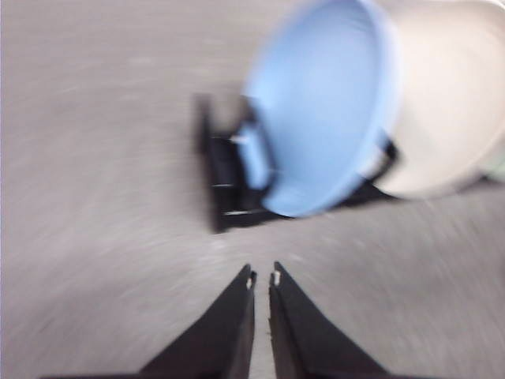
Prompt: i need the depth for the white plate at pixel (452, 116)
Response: 35.7 cm

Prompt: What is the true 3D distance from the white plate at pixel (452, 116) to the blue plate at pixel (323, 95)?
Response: 13.1 cm

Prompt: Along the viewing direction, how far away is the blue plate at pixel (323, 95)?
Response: 34.4 cm

